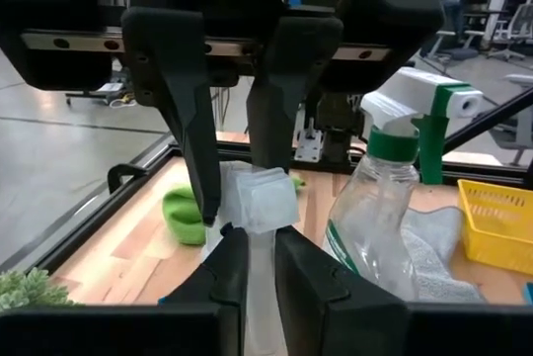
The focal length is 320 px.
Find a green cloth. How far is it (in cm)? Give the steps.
Location: (181, 212)
Edge pixels: (173, 189), (192, 244)
Apparent span = √((192 - 173)² + (244 - 189)²) = 58 px
Physical span ≈ 8.9 cm
Depth = focal length × physical span / apparent span = 320 × 8.9 / 58 = 49.1 cm
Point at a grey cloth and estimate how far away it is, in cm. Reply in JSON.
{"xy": [430, 228], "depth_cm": 45.9}
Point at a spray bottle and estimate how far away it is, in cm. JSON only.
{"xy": [421, 99], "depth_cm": 17.2}
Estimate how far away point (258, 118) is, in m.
0.136
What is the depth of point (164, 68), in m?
0.116
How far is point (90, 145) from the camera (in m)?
2.986
